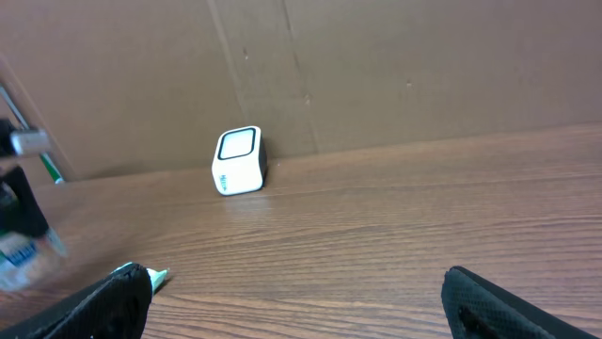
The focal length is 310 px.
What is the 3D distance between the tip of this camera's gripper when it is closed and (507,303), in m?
0.055

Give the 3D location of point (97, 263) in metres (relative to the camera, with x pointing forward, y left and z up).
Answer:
(0.471, 0.313, -0.148)

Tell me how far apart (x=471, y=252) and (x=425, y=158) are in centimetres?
23.6

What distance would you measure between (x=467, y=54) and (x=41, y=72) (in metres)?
0.962

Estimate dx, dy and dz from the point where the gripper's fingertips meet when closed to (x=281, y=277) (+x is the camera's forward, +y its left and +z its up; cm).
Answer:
(26.1, 1.9, -9.3)

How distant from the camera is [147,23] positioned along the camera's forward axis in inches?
24.58

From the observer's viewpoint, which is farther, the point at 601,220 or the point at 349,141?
the point at 349,141

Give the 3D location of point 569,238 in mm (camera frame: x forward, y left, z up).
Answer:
(310, -279, -72)

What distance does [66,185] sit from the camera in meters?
0.874

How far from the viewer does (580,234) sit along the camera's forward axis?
313mm

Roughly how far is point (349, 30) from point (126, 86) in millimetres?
526

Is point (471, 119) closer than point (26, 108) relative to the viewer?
Yes

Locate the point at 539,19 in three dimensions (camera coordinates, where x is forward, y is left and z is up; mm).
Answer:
(465, -371, 229)

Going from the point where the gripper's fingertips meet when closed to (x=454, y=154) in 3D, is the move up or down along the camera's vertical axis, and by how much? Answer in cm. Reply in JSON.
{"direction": "up", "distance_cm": 5.8}

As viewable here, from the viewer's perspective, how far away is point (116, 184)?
78.2 centimetres

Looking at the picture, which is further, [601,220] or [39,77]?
[39,77]

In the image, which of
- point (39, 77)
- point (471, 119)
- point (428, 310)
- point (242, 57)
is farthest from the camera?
point (39, 77)

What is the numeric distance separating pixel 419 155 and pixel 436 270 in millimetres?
276

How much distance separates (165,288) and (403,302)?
286 millimetres

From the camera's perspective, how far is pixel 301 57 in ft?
1.896

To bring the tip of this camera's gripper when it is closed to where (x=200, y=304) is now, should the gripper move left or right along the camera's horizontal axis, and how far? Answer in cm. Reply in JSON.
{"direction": "left", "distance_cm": 11.1}

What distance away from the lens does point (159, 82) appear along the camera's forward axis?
68.2cm

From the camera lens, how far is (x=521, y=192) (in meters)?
0.392

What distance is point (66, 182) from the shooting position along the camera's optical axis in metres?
0.911

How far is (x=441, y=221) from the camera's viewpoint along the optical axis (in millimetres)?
377

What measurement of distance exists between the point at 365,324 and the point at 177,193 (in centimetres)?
48.6

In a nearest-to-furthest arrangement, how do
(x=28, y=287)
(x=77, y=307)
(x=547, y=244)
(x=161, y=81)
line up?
(x=77, y=307) < (x=547, y=244) < (x=28, y=287) < (x=161, y=81)
